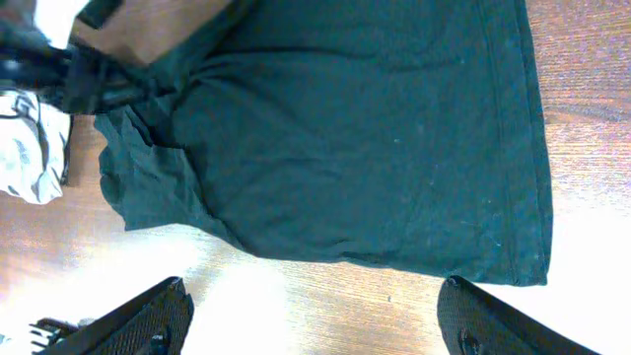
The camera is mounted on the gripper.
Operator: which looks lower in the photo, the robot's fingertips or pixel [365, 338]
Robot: In the photo, pixel [365, 338] appears lower than the robot's fingertips.
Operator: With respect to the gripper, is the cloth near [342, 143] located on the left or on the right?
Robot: The cloth near [342, 143]? right.
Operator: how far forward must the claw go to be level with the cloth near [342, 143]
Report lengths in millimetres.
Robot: Approximately 248 millimetres.
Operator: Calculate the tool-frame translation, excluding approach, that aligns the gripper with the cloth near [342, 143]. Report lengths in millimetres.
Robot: Go 30 millimetres to the right and 37 millimetres down.
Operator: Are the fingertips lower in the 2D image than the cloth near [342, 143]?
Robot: Yes.
